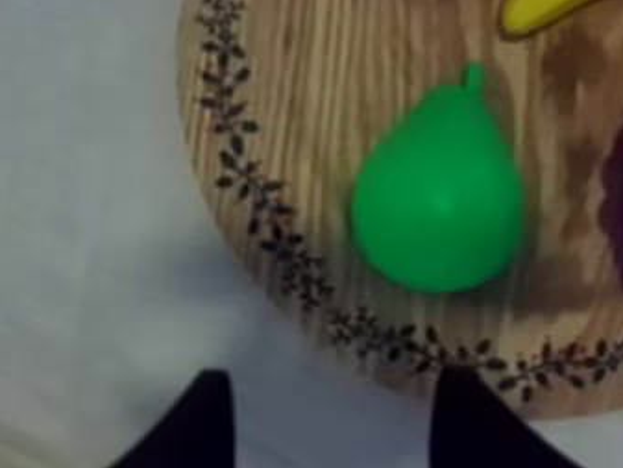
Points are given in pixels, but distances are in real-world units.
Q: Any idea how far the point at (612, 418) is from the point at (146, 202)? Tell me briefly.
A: Roughly 0.252 m.
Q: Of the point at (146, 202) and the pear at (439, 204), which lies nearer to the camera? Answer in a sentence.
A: That would be the pear at (439, 204).
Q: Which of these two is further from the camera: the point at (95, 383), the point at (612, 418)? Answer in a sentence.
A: The point at (95, 383) is the farther one.
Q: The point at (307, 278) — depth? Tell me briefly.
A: 0.325 m from the camera.
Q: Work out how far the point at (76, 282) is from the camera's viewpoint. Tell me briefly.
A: 0.362 m, roughly.
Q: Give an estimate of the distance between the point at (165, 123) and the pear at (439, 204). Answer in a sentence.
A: My estimate is 0.148 m.
